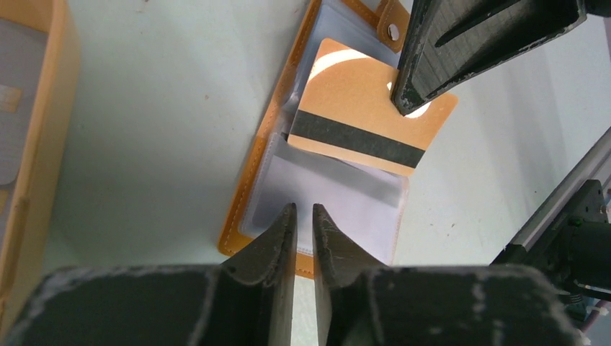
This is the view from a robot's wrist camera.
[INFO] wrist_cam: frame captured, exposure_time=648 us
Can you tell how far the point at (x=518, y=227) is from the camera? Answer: 11.2 inches
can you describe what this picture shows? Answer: A wrist-camera view of a pale tabletop where a black tool-like jaw at the top right is on an orange card with a dark stripe, over a flat grey piece with a tan border, with black gripper fingers at the bottom and a tan-edged box or tray at the left.
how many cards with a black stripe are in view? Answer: just one
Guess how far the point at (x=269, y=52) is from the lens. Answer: 6.2 inches
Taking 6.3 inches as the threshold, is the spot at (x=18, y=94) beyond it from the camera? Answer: no
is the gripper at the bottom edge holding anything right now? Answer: no, nothing between its fingers
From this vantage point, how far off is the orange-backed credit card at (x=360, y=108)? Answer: 6.3 inches
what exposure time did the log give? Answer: The log gave an exposure time of 648 us.
